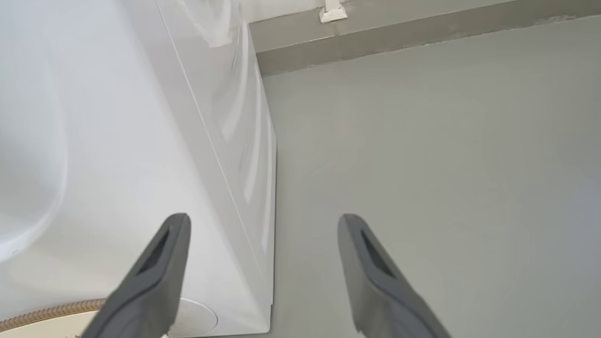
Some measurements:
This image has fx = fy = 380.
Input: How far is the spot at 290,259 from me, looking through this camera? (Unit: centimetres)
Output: Roughly 58.7 centimeters from the viewpoint.
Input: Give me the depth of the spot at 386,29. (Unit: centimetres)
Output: About 104.3 centimeters from the camera.
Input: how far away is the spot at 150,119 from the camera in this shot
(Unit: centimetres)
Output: About 25.5 centimeters.
